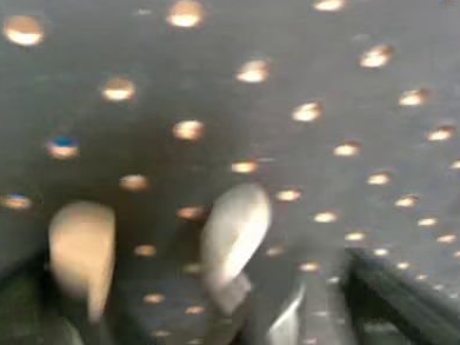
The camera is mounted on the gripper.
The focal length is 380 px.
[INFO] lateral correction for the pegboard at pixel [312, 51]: right: 0.025 m
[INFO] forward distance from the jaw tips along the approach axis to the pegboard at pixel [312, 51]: 0.008 m
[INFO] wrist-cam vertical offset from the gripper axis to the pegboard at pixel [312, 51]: up: 0.056 m
